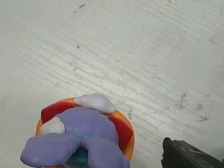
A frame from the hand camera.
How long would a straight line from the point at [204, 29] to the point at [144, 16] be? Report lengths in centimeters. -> about 4.1 cm
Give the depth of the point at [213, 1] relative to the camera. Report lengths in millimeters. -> about 236 mm
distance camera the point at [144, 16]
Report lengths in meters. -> about 0.234 m
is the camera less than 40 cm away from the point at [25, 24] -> yes
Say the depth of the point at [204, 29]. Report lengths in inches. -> about 9.1 in
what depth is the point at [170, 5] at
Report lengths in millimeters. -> about 236 mm
